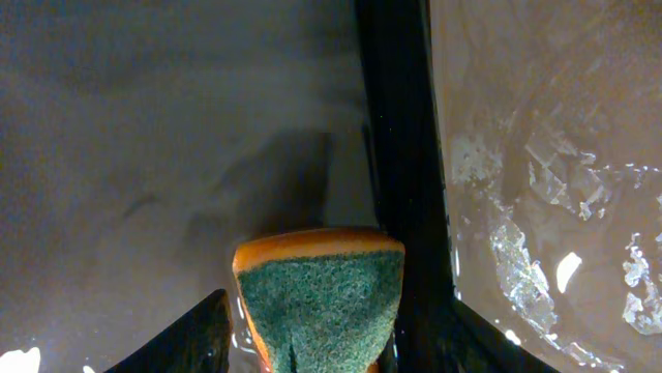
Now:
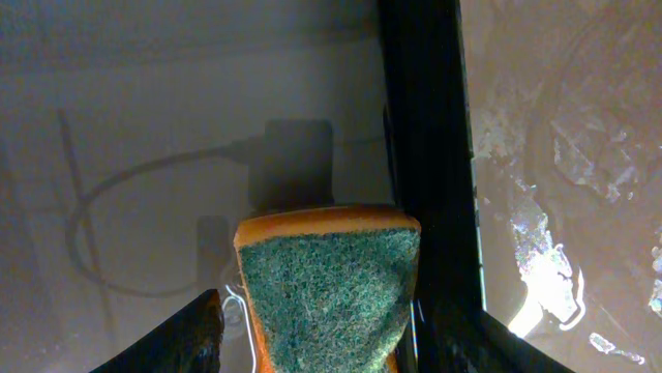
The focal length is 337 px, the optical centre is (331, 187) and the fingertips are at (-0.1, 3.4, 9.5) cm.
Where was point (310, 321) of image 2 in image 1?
[305, 336]
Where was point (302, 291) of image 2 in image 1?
[296, 309]
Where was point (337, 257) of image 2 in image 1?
[328, 278]
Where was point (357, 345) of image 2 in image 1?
[346, 360]
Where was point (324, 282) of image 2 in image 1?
[316, 301]
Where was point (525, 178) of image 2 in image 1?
[503, 199]
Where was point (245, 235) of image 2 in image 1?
[243, 260]
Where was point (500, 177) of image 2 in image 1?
[479, 199]
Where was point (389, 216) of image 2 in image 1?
[375, 239]
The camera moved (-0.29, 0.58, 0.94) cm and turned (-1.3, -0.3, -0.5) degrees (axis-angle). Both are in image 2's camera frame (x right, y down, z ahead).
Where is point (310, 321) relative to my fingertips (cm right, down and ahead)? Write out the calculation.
Same point in image 1: (305, 336)
Lens distortion: small
With the camera's turn undone = (305, 336) rotated by (1.3, 0.3, 0.5) degrees = (306, 327)
Disparity in y = 327 - 321 = 6 px, too small to triangulate
Depth by eye ≈ 9.0 cm
Right of the camera = (x - centre x) · depth / focal length = (310 - 331) · 9.0 / 337 = -0.6 cm
Down from the camera = (y - centre y) · depth / focal length = (321 - 187) · 9.0 / 337 = 3.6 cm
From the fingertips = (right, down, depth) - fingertips = (-0.6, 3.6, 9.0) - (-0.1, 3.4, 9.5) = (-0.5, 0.2, -0.5) cm
Between the fingers? yes
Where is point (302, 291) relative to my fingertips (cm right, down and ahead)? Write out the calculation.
Same point in image 1: (296, 309)
Lens distortion: small
With the camera's turn undone = (296, 309) rotated by (1.3, 0.3, 0.5) degrees = (297, 300)
Disparity in y = 300 - 291 = 9 px, too small to triangulate
Depth by eye ≈ 8.8 cm
Right of the camera = (x - centre x) · depth / focal length = (302 - 331) · 8.8 / 337 = -0.8 cm
Down from the camera = (y - centre y) · depth / focal length = (291 - 187) · 8.8 / 337 = 2.7 cm
From the fingertips = (right, down, depth) - fingertips = (-0.8, 2.7, 8.8) - (-0.1, 3.4, 9.5) = (-0.7, -0.7, -0.7) cm
Between the fingers? yes
